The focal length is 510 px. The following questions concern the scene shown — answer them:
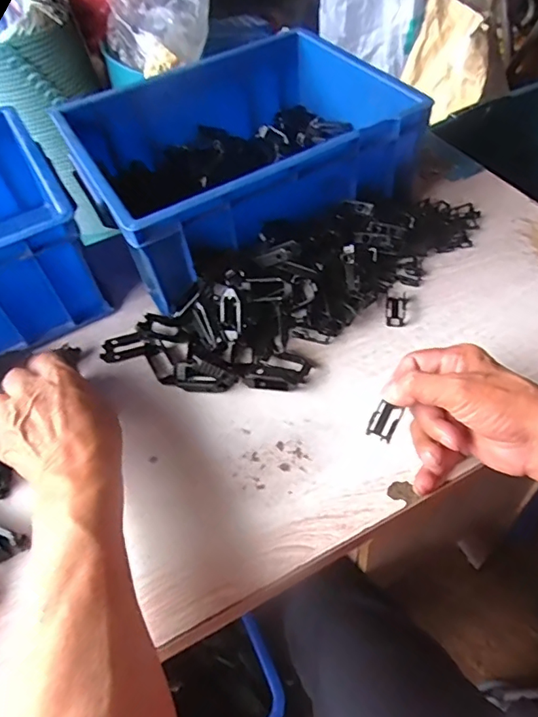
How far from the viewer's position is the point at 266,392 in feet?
1.543

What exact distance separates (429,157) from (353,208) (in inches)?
8.45

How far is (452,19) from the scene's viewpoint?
4.549ft

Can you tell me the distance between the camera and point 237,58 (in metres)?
0.641

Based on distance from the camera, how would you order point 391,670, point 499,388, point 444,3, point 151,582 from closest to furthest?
point 499,388 < point 151,582 < point 391,670 < point 444,3

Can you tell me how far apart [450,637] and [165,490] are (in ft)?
2.861

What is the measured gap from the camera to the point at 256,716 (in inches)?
33.67

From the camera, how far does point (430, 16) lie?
4.657 ft

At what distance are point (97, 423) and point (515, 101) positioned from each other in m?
0.901

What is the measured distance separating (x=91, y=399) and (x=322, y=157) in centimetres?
31.0

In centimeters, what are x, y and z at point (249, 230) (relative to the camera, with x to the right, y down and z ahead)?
(-2.0, -12.6, 50.4)

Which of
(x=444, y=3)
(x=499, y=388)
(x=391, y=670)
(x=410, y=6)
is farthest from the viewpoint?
(x=410, y=6)

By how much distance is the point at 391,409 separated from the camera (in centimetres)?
38.7

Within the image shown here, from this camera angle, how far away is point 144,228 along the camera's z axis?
44.6cm

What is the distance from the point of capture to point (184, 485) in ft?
1.394

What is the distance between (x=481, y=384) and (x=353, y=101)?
1.438 feet

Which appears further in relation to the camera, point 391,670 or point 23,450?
point 391,670

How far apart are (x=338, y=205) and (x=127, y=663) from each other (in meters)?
0.440

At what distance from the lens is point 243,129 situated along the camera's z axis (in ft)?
2.295

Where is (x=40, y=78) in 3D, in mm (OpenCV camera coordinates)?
(-622, -760, 1399)

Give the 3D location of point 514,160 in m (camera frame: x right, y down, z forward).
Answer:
(0.469, -0.378, 0.971)

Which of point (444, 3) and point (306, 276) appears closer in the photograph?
point (306, 276)

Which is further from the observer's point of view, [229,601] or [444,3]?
[444,3]
